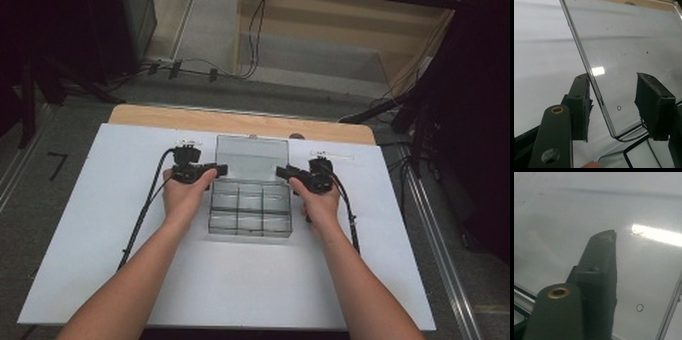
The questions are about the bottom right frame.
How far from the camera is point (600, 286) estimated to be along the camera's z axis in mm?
76

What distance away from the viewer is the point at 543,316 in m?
0.067

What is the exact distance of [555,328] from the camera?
0.202 feet

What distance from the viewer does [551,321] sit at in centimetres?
6.4
